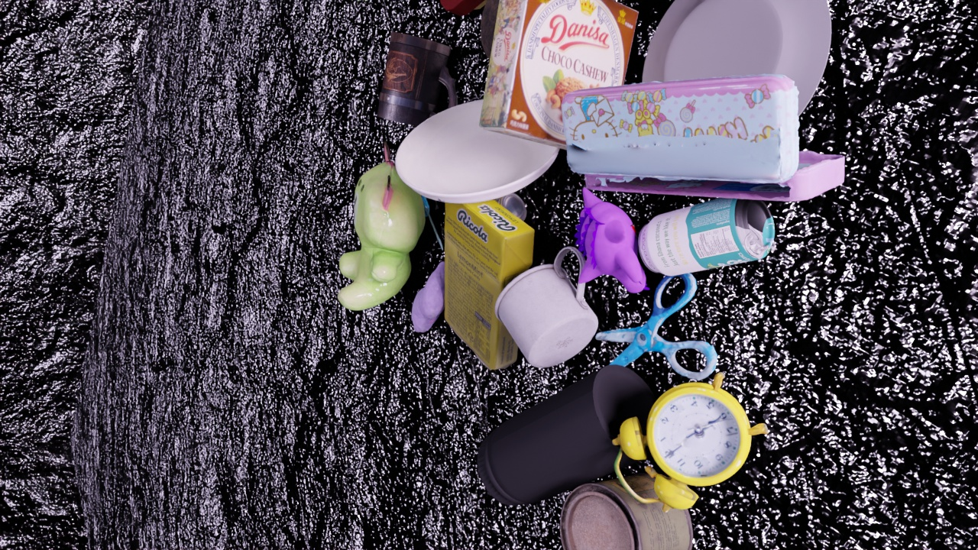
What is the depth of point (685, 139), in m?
0.516
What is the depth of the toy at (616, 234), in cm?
63.3
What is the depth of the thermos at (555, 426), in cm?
67.5
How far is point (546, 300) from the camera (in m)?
0.657
